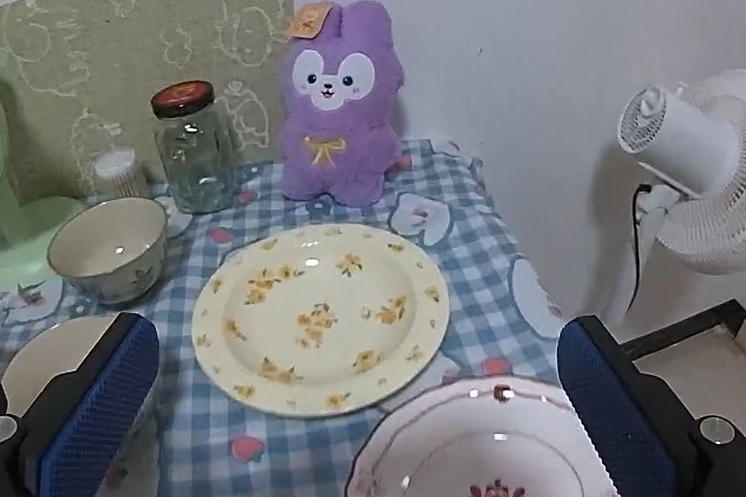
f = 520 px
### Which is farther away in this picture, the white fan located at column 727, row 147 or the yellow-flowered plate located at column 316, row 321?
(A) the yellow-flowered plate (B) the white fan
B

### Hey, how wide's the yellow-flowered plate located at column 316, row 321?
(A) 437 mm (B) 201 mm
B

